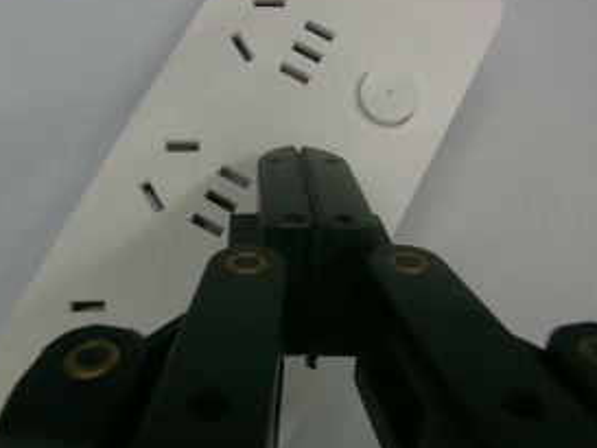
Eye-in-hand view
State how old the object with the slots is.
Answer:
Can't tell from the photo.
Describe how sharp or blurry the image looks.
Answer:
Slightly soft and low-resolution.
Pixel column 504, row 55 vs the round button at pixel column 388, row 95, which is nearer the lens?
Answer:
The round button at pixel column 388, row 95.
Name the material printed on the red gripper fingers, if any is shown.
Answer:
The gripper fingers are black or very dark, not red, and no material name is printed on them.
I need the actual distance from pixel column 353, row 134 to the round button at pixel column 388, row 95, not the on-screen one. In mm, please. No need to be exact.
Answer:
13 millimeters.
